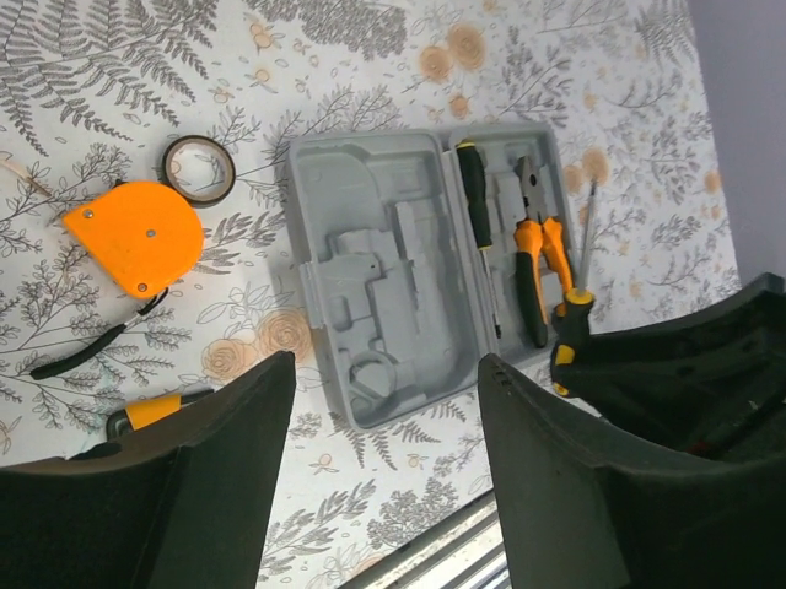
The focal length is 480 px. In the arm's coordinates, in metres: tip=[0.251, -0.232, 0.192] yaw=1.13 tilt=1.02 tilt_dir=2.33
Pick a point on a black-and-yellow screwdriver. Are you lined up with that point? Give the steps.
Black-and-yellow screwdriver: pixel (473, 174)
Where the gripper would land if lowered straight down: (242, 340)
Gap right in the picture ~ 0.164 m
Gap up in the picture ~ 0.126 m
Picture right, in the arm's axes = (cos(yaw), sin(yaw)) = (cos(1.13), sin(1.13)) = (0.427, 0.904)
Picture up, in the arm's axes = (-sin(yaw), cos(yaw)) = (-0.904, 0.427)
Move = gap right * picture right + gap up * picture up = 0.164 * (0.427, 0.904) + 0.126 * (-0.904, 0.427) = (-0.044, 0.202) m
New position = tip + move = (0.251, -0.232) + (-0.044, 0.202) = (0.207, -0.030) m
Length of the move = sqrt((-0.044)**2 + 0.202**2) = 0.207 m
Lined up (within 0.02 m)? 0.207 >= 0.02, so no
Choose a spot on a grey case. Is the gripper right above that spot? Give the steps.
Grey case: pixel (397, 291)
Where the gripper would land if lowered straight down: (242, 340)
Gap right in the picture ~ 0.104 m
Gap up in the picture ~ 0.035 m
Picture right, in the arm's axes = (cos(yaw), sin(yaw)) = (cos(1.13), sin(1.13)) = (0.427, 0.904)
Picture up, in the arm's axes = (-sin(yaw), cos(yaw)) = (-0.904, 0.427)
Move = gap right * picture right + gap up * picture up = 0.104 * (0.427, 0.904) + 0.035 * (-0.904, 0.427) = (0.013, 0.109) m
New position = tip + move = (0.251, -0.232) + (0.013, 0.109) = (0.264, -0.123) m
Length of the move = sqrt(0.013**2 + 0.109**2) = 0.110 m
Lined up (within 0.02 m)? 0.110 >= 0.02, so no
